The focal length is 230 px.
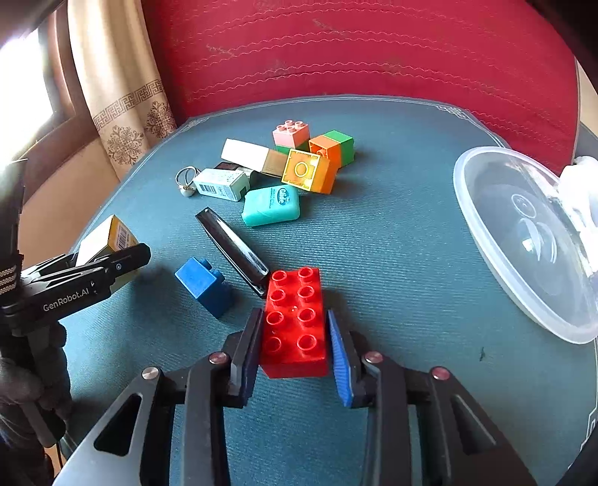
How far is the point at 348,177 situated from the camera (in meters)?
0.23

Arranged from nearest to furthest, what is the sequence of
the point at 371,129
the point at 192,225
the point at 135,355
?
the point at 135,355 → the point at 192,225 → the point at 371,129

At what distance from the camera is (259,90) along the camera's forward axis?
52.7cm

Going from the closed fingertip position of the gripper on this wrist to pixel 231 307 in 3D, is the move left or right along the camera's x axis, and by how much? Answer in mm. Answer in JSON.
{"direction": "left", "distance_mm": 47}

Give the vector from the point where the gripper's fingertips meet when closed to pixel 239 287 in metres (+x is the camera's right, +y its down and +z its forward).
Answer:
(-0.043, -0.013, 0.041)

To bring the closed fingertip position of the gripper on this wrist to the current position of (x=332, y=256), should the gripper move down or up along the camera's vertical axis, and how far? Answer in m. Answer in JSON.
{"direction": "up", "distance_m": 0.036}

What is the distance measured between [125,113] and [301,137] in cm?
57.4

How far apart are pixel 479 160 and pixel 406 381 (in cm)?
22.7

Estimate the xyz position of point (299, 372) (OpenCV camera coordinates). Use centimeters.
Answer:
(0.3, 5.8, 10.4)

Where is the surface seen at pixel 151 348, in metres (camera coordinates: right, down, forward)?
(-0.114, 0.074, 0.147)

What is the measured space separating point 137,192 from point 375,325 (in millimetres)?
403

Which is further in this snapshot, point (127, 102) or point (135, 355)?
point (127, 102)

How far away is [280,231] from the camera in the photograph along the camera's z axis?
0.650 ft

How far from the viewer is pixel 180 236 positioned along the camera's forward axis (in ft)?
0.72

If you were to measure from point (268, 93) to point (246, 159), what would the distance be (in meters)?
0.48

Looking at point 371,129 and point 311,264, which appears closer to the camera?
point 311,264

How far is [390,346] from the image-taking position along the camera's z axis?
124 mm

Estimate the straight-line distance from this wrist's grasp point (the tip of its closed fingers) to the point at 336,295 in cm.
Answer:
3.7

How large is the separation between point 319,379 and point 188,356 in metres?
0.09

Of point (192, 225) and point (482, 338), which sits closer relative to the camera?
point (482, 338)

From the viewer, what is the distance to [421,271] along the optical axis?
0.15 metres

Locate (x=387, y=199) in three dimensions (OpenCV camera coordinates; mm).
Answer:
(88, -54, 201)

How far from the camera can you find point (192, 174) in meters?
0.30

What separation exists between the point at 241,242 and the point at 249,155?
9.9cm

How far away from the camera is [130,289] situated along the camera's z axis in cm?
18.7

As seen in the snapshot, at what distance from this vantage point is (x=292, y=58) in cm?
44.6

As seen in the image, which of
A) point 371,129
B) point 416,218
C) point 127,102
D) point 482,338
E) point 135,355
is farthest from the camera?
point 127,102
